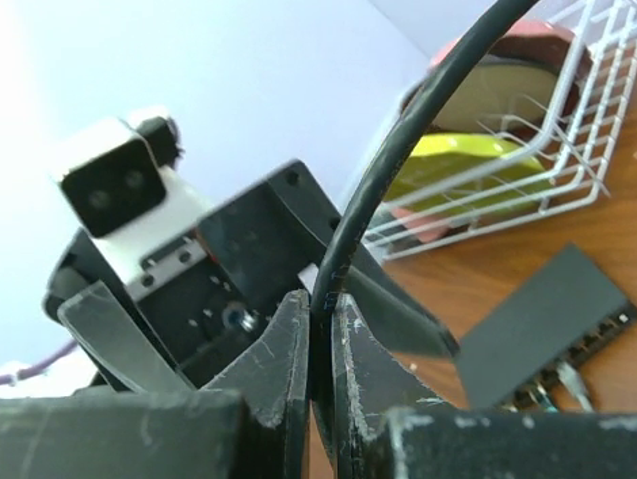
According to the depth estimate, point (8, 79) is 68.5 cm from the camera.
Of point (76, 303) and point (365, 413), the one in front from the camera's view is point (365, 413).
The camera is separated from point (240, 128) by 80.0 cm.
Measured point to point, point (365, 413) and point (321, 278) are 5.3 cm apart.
